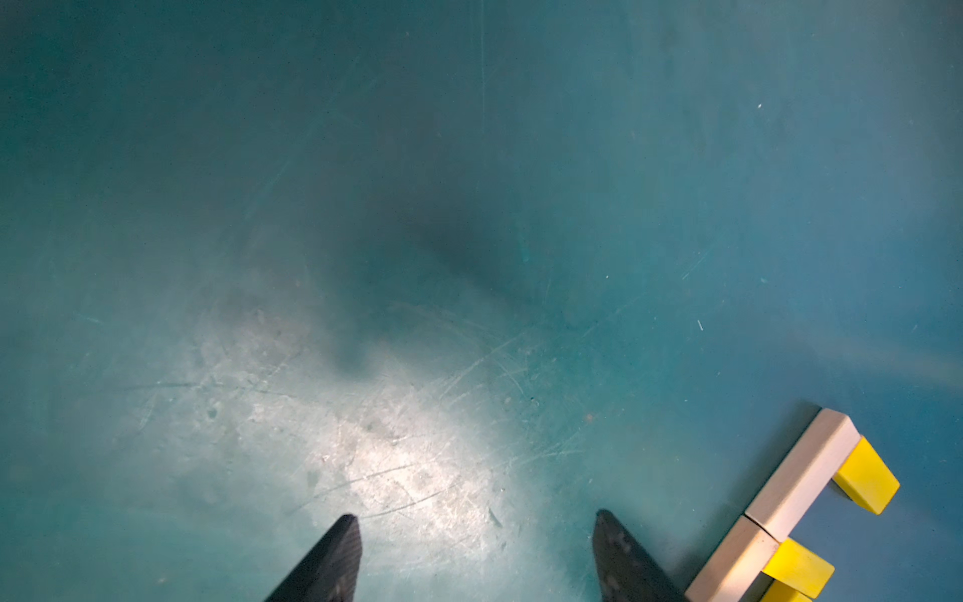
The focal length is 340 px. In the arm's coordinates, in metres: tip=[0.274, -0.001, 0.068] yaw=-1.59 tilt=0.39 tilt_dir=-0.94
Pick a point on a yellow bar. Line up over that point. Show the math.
Yellow bar: at (864, 477)
Where the gripper would land: (440, 401)
Gap right in the image: about 0.304 m
Gap up in the image: about -0.098 m
Image right, in the arm's axes = (cos(yaw), sin(yaw)) = (cos(-1.59), sin(-1.59)) = (-0.019, -1.000)
Image up, in the arm's axes = (-sin(yaw), cos(yaw)) = (1.000, -0.019)
Move = gap right * image right + gap up * image up = 0.304 * (-0.019, -1.000) + (-0.098) * (1.000, -0.019) = (-0.104, -0.302) m
Goal = tip + move = (0.274, -0.001) + (-0.104, -0.302) = (0.170, -0.303) m
Length of the move = sqrt((-0.104)^2 + (-0.302)^2) = 0.319 m
Lined up to begin with (within 0.02 m)? 0.319 >= 0.02, so no
